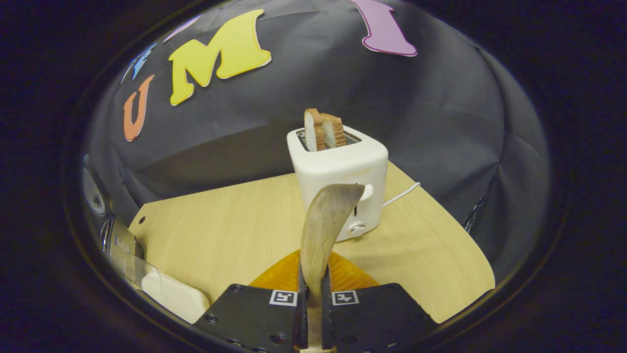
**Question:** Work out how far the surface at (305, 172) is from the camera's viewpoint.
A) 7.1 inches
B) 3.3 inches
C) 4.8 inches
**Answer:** A) 7.1 inches

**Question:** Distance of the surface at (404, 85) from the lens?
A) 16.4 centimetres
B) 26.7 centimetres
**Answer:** B) 26.7 centimetres

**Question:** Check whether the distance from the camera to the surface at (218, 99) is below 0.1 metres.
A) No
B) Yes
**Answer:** A) No

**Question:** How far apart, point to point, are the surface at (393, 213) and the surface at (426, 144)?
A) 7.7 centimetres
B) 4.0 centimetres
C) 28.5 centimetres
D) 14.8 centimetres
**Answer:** C) 28.5 centimetres

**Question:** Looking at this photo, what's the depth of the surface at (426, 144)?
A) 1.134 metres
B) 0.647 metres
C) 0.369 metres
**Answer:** C) 0.369 metres

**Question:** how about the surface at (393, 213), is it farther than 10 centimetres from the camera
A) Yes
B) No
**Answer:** A) Yes

